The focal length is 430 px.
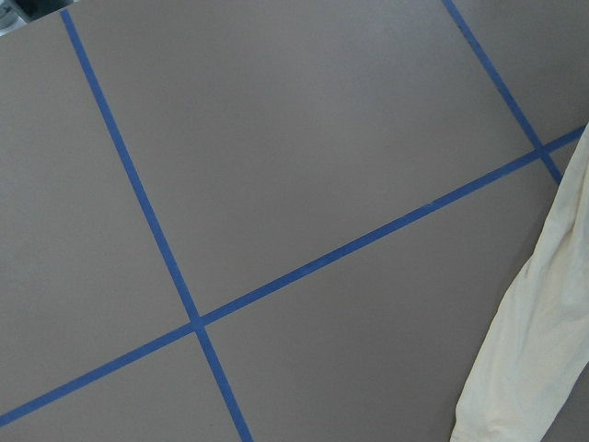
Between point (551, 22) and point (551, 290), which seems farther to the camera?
point (551, 22)

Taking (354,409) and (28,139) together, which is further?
(28,139)

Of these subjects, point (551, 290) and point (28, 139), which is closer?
point (551, 290)

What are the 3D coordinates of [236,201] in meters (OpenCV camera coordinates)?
(-0.062, -0.024, 0.452)

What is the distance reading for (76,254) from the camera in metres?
0.45

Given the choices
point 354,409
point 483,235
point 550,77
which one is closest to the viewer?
point 354,409

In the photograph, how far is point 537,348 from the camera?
0.41m

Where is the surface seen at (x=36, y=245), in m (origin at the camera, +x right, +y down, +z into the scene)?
(-0.271, 0.023, 0.448)

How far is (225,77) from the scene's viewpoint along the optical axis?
0.48m

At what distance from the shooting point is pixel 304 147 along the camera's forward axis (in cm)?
46.1

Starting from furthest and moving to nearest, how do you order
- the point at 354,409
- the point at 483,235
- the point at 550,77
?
the point at 550,77
the point at 483,235
the point at 354,409

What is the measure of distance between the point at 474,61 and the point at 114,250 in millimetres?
441

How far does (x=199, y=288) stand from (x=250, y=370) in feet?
0.32

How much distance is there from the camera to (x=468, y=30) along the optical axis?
482 millimetres

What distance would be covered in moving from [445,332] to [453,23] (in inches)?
13.46

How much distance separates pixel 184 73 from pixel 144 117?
6.7 centimetres

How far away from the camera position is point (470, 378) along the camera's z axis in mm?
410

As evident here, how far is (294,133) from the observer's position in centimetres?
46.5

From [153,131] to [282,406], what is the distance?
0.32 meters

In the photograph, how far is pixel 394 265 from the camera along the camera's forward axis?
1.432 ft

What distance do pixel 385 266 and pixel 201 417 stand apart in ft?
0.77

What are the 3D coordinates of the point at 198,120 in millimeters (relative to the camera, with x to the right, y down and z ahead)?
(-106, -113, 470)

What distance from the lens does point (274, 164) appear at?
45.9 cm
